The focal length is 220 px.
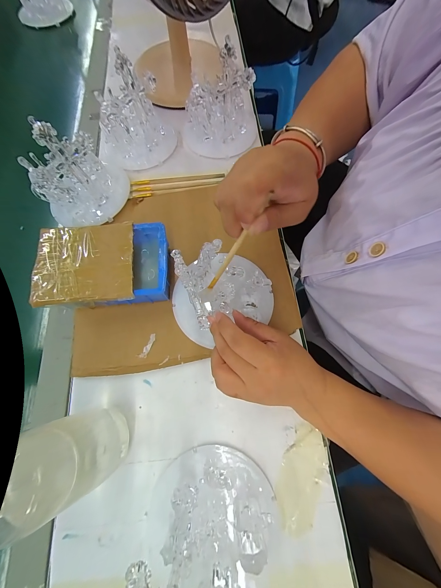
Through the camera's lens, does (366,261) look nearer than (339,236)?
Yes

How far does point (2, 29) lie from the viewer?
0.564 metres

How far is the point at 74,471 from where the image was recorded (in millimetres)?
163

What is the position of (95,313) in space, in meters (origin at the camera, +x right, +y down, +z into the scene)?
(-0.168, 0.026, 0.298)

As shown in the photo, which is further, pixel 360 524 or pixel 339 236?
pixel 360 524

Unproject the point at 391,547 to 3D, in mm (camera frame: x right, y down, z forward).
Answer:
(415, 614, 535)

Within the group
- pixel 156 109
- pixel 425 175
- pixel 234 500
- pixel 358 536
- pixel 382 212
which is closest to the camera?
pixel 425 175

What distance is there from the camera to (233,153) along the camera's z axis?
1.248 ft

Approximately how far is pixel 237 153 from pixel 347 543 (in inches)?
20.73

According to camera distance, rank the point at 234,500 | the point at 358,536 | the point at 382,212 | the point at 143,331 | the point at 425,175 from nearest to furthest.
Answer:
the point at 425,175 → the point at 382,212 → the point at 234,500 → the point at 143,331 → the point at 358,536

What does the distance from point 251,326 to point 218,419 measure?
0.118 meters

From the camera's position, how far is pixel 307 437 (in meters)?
0.248

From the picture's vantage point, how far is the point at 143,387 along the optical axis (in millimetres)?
270

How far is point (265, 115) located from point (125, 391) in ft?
5.766

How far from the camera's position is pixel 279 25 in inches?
35.62

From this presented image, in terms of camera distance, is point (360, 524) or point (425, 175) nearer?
point (425, 175)

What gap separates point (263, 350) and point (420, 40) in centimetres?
27.7

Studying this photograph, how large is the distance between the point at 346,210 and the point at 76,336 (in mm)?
352

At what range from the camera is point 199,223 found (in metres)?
0.365

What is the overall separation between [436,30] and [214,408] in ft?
1.268

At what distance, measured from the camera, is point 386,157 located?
19.0 centimetres

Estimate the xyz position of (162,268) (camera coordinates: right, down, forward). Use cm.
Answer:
(-6.9, -3.0, 26.3)

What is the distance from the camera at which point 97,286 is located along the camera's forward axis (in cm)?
25.2
